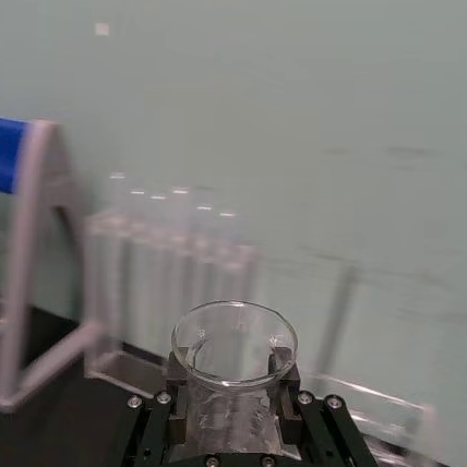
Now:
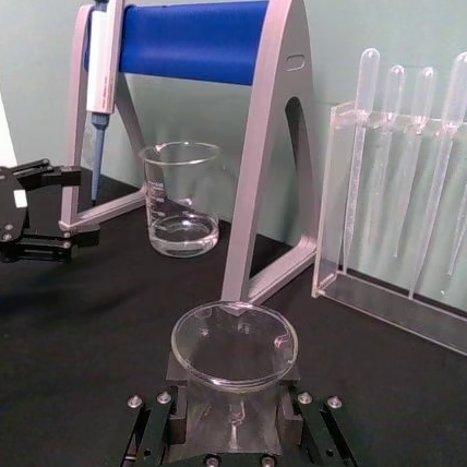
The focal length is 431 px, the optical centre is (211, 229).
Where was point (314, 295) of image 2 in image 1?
[88, 376]
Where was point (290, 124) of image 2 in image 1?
[65, 225]
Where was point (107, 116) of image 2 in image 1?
out of view
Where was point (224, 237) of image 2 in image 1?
hidden
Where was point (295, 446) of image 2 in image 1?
on the gripper
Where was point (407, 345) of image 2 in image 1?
hidden
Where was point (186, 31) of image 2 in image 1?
out of view
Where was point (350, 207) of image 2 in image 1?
[114, 299]
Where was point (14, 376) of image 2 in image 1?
out of view
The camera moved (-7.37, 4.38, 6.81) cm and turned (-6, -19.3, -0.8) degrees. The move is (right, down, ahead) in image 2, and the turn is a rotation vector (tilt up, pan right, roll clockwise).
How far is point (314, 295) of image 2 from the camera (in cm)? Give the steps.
Same point in image 1: (88, 376)
Lens distortion: small
With the camera's turn undone = (88, 376) rotated by (6, 19.3, 0.8) degrees = (236, 322)
Disparity in x = 236 − 314 = -78 px
Pixels from centre = 236 − 211 = 25 px
Depth = (focal length × move right − pixels from centre × move ahead) ÷ disparity = (431 × (-7.37) − 25 × 6.81) ÷ (-78) = (-3176.47 − 170.25) ÷ (-78) = -3346.72 ÷ (-78) = 42.9 cm
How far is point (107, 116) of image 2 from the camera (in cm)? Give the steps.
Same point in image 1: out of view, so can't triangulate
Depth ≈ 46.8 cm
